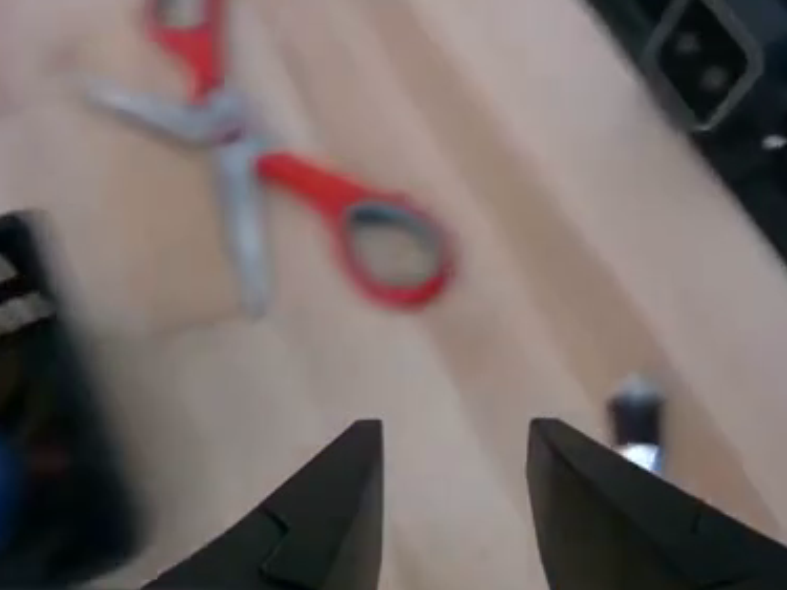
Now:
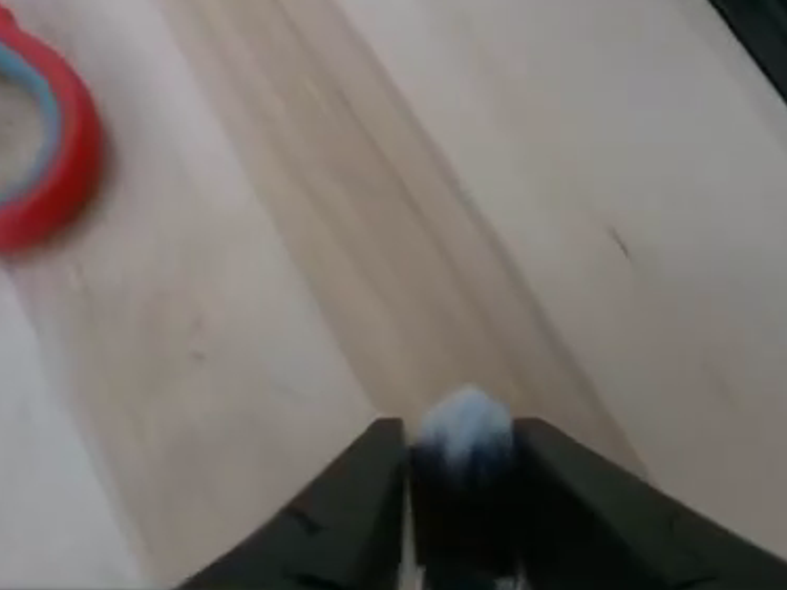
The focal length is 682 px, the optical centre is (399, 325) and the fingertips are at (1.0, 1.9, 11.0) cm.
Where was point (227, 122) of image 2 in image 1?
[504, 251]
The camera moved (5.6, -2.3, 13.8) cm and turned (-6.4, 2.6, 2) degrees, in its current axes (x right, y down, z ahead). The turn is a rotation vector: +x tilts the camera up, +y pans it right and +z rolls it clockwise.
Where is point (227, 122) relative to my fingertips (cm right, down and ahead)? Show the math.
Match in image 1: (504, 251)
Lens distortion: small
Without the rotation = (504, 251) rotated by (6.4, -2.6, -2) degrees = (470, 170)
Parallax in x = 470 − 227 = 243 px
Pixels from centre = 470 − 399 = 71 px
Depth = (focal length × move right − pixels from centre × move ahead) ÷ parallax = (682 × 5.6 − 71 × 13.8) ÷ 243 = (3819.2 − 979.8) ÷ 243 = 2839.4 ÷ 243 = 11.7 cm
Right of the camera = (x − centre x) × depth ÷ focal length = (227 − 399) × 11.7 ÷ 682 = -3.0 cm
Down from the camera = (y − centre y) × depth ÷ focal length = (122 − 325) × 11.7 ÷ 682 = -3.5 cm
Offset = (right, down, depth) − fingertips = (-3.0, -3.5, 11.7) − (1.0, 1.9, 11.0) = (-4.0, -5.4, 0.7) cm
Is that point where the fingertips would close? no
